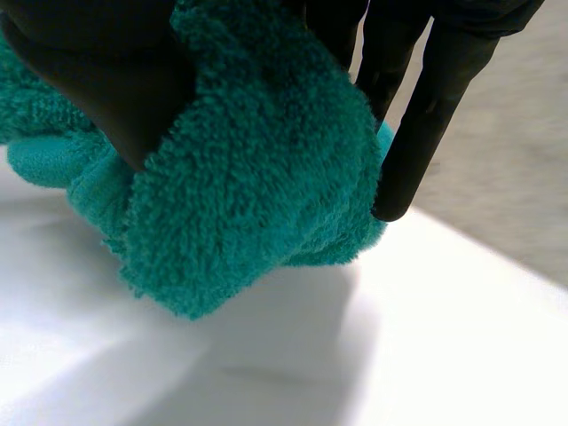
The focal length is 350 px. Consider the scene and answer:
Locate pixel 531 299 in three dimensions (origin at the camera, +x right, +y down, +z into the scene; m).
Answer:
(0.284, 0.102, 0.393)

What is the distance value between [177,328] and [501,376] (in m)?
0.21

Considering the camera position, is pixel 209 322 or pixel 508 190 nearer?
pixel 209 322

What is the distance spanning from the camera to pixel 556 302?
0.42 meters

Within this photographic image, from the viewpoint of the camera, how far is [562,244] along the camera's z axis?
0.51m

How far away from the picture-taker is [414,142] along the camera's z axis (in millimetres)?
129

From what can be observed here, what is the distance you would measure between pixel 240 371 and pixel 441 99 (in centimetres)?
13.2

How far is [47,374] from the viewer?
11.4 cm

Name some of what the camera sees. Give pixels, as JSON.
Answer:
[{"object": "cloth", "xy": [248, 150]}]

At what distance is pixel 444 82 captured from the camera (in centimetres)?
11.8

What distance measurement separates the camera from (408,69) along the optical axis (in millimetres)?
565

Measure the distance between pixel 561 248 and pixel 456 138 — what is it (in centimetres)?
21.9

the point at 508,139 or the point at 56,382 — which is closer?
the point at 56,382

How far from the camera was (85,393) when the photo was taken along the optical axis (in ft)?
0.37

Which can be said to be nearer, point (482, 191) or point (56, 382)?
point (56, 382)

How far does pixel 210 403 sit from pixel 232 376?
16mm

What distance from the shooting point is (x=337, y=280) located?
0.25m

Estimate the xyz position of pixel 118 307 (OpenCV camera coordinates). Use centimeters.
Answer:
(-7.0, 4.2, 15.0)
